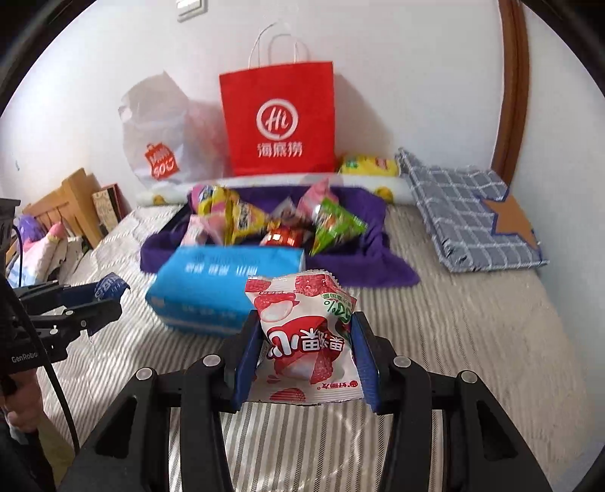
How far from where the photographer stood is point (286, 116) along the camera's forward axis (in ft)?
1.275

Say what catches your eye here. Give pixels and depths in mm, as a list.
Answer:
- grey checked cushion (469, 215): 337 mm

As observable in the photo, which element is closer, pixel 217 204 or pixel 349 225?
pixel 349 225

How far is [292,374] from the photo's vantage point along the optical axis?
0.095 m

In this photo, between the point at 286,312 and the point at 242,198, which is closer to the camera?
the point at 286,312

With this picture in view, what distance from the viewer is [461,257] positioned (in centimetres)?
26.6

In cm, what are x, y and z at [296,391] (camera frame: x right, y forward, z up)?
(-0.5, 9.3, -6.0)

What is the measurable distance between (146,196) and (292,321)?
555 millimetres

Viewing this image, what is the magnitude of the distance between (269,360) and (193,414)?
0.167ft

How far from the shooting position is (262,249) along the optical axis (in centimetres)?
23.6

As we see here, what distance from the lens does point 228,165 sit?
511 millimetres

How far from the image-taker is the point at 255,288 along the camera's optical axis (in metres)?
0.121

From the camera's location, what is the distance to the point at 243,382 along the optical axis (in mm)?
73

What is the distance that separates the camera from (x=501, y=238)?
29.4 cm

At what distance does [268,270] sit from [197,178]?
1.247 ft

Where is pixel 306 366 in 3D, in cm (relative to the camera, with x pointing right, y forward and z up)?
(-0.1, 9.5, -4.8)

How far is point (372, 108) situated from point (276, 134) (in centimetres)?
23.5
